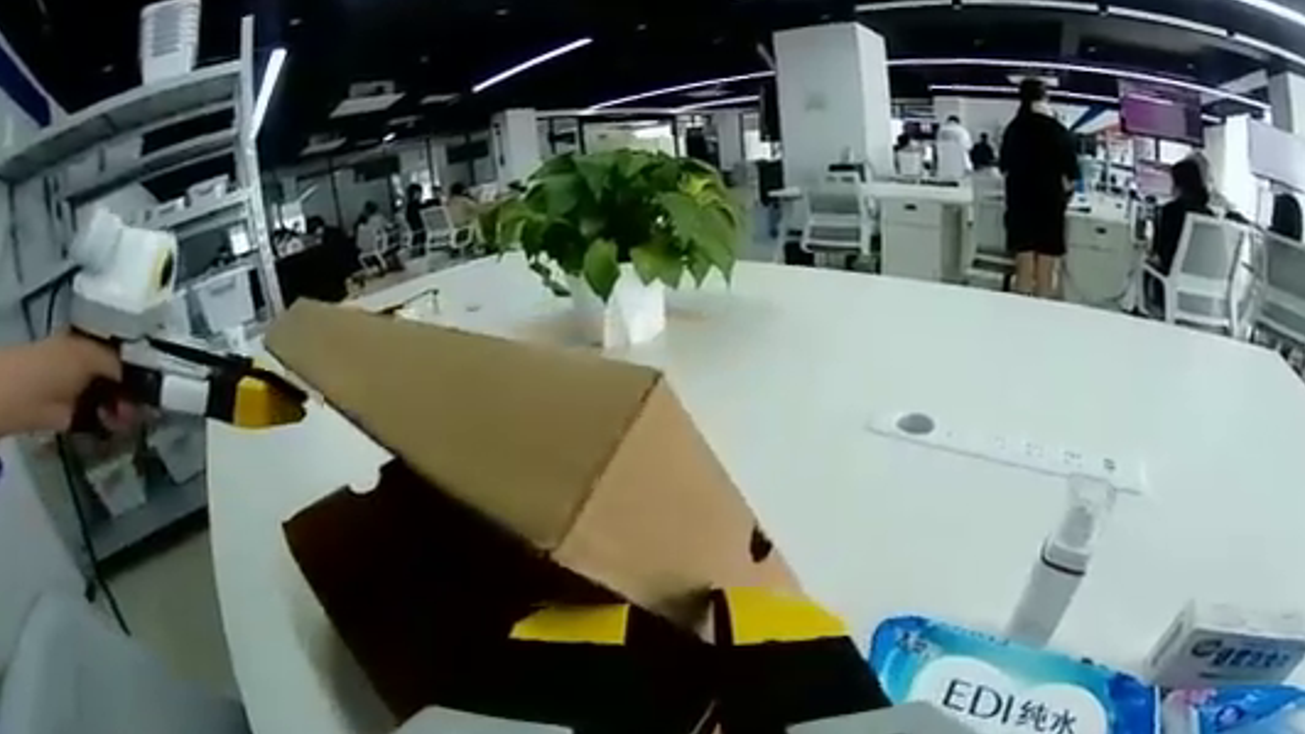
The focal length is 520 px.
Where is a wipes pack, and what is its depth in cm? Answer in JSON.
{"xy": [1016, 678], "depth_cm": 17.7}
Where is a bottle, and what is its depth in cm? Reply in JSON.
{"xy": [1060, 565], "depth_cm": 18.7}
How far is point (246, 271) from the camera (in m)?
1.62
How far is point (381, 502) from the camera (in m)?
0.30
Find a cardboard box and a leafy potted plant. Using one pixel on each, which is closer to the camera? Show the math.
Cardboard box: at (555, 475), depth ≈ 8.4 cm
Leafy potted plant: at (614, 224), depth ≈ 66.2 cm
Depths: 8.4 < 66.2
Answer: cardboard box
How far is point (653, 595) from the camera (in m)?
0.09
